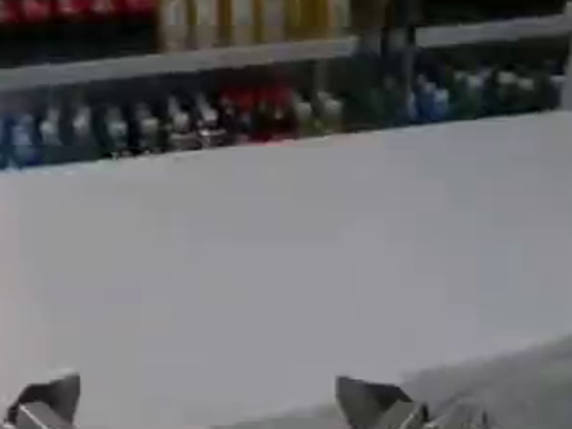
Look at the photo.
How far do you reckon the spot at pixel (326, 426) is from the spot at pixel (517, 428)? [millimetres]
92
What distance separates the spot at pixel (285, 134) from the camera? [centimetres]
148.5
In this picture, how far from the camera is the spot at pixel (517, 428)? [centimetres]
33.1
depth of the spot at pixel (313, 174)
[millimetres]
611
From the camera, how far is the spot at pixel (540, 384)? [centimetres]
36.1
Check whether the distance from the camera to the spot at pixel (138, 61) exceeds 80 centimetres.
yes
